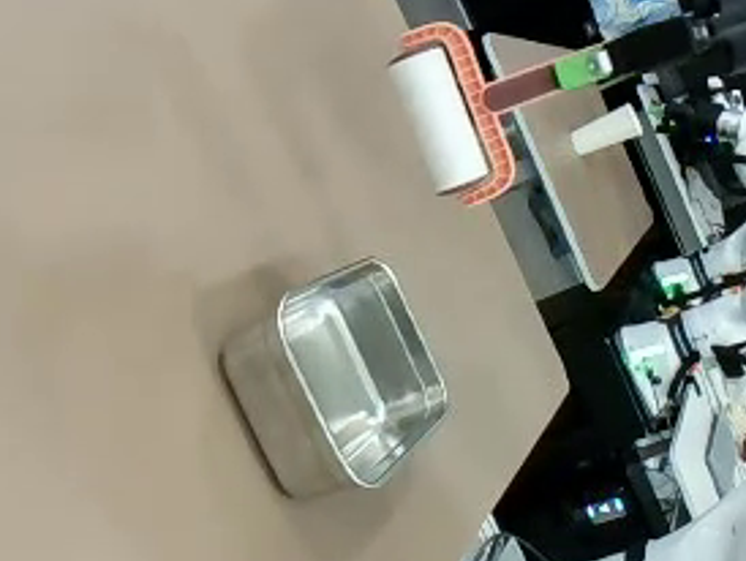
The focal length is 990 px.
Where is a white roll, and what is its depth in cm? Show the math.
Location: (426, 77)
Edge pixels: (416, 56), (465, 183)
Size in the image = √((465 − 416)² + (183 − 56)²) = 136 px
Actual size ≈ 9.8 cm
Depth = focal length × actual size / size in the image = 990 × 9.8 / 136 = 71.3 cm
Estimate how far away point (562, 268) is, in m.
2.266
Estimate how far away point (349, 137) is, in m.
0.873
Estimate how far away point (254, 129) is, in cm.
71.7
